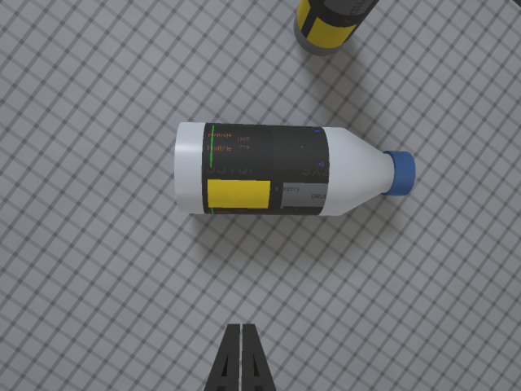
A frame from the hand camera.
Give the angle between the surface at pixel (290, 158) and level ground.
11°.
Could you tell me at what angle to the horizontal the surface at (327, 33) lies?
90°.
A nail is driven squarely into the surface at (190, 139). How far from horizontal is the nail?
58°.
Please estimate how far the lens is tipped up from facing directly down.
5°.
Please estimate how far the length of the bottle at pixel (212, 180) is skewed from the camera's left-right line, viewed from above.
1°.
